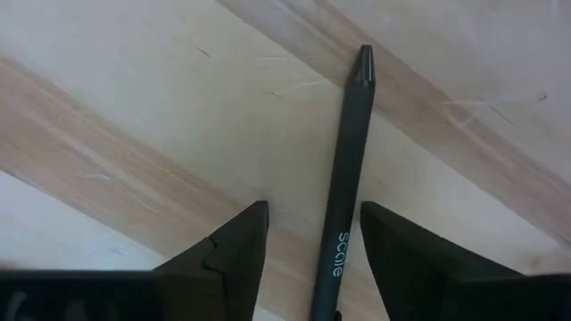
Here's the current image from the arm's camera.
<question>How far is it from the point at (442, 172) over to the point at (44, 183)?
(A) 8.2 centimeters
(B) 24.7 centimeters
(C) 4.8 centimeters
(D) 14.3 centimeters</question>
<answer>D</answer>
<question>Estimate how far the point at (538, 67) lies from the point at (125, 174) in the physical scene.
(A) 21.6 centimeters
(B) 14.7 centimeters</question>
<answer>B</answer>
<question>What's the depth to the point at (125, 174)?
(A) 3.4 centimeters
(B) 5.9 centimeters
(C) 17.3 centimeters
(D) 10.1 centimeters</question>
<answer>D</answer>
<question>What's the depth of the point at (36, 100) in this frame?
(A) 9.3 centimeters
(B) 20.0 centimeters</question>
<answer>A</answer>
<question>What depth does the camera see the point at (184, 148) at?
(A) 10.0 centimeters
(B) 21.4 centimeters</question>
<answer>A</answer>
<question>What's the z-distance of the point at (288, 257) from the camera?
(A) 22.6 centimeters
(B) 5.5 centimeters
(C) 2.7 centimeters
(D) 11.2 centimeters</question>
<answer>D</answer>
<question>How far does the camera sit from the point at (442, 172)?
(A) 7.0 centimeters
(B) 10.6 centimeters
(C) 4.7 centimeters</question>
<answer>B</answer>
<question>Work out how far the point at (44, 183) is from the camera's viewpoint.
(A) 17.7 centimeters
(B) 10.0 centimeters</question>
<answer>B</answer>
